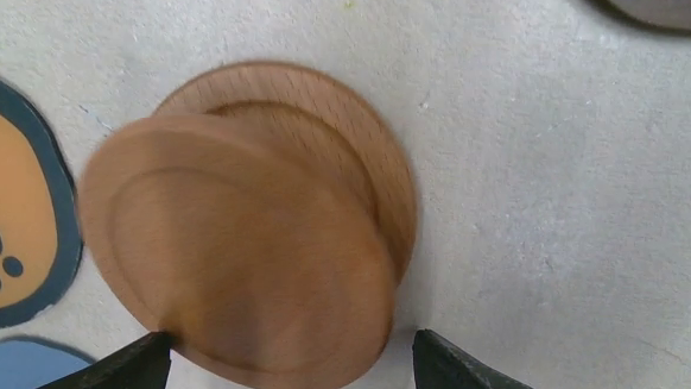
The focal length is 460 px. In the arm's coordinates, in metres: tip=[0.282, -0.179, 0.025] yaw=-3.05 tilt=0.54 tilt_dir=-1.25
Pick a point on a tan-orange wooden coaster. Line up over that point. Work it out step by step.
Tan-orange wooden coaster: at (252, 227)
Going straight down, the gripper lands at: (291, 342)
Offset right in the image ≈ -0.007 m
Offset up in the image ≈ 0.040 m
Image right, in the arm's axes = (cos(yaw), sin(yaw)) = (cos(-3.05), sin(-3.05)) = (-0.996, -0.091)
Image up, in the arm's axes = (-sin(yaw), cos(yaw)) = (0.091, -0.996)
Move = offset right * image right + offset up * image up = -0.007 * (-0.996, -0.091) + 0.040 * (0.091, -0.996) = (0.011, -0.039) m
Goal = tip + move = (0.282, -0.179) + (0.011, -0.039) = (0.293, -0.218) m
Distance to move = sqrt(0.011^2 + (-0.039)^2) = 0.041 m
Already lined up (within 0.02 m)? 0.041 >= 0.02, so no
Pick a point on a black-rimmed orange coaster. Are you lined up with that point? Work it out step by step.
Black-rimmed orange coaster: at (6, 239)
Going straight down, the gripper lands at: (291, 342)
Offset right in the image ≈ -0.101 m
Offset up in the image ≈ 0.028 m
Image right, in the arm's axes = (cos(yaw), sin(yaw)) = (cos(-3.05), sin(-3.05)) = (-0.996, -0.091)
Image up, in the arm's axes = (-sin(yaw), cos(yaw)) = (0.091, -0.996)
Move = offset right * image right + offset up * image up = -0.101 * (-0.996, -0.091) + 0.028 * (0.091, -0.996) = (0.103, -0.019) m
Goal = tip + move = (0.282, -0.179) + (0.103, -0.019) = (0.385, -0.198) m
Distance to move = sqrt(0.103^2 + (-0.019)^2) = 0.105 m
Lined up (within 0.02 m)? 0.105 >= 0.02, so no
